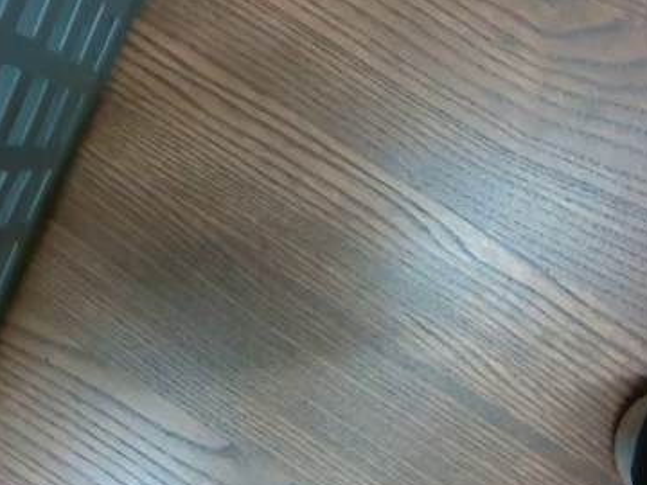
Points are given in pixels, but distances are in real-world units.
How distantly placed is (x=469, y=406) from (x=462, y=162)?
12.4 cm

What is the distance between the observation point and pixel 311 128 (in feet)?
0.960

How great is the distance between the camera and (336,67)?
29.0 cm

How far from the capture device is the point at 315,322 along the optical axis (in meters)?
0.301

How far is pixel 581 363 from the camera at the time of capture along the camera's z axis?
11.84 inches

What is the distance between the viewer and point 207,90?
0.292 meters

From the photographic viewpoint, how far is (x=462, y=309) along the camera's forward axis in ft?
0.982

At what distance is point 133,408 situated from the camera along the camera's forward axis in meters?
0.305

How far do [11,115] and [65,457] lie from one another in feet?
0.657

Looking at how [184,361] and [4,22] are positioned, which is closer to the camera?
[4,22]

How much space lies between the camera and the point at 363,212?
29.6 cm

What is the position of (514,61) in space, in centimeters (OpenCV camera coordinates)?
(9.3, -8.8, 28.9)

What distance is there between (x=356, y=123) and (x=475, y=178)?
65 mm

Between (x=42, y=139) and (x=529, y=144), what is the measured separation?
8.83 inches

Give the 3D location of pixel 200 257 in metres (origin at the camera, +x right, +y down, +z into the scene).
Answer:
(-0.064, 0.008, 0.299)

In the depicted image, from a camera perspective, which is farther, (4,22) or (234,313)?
(234,313)

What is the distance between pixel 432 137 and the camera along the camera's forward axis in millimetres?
293

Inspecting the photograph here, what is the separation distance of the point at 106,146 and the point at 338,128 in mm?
120

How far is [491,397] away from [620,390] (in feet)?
0.210

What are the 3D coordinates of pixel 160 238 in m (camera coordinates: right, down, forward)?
(-0.084, -0.002, 0.298)
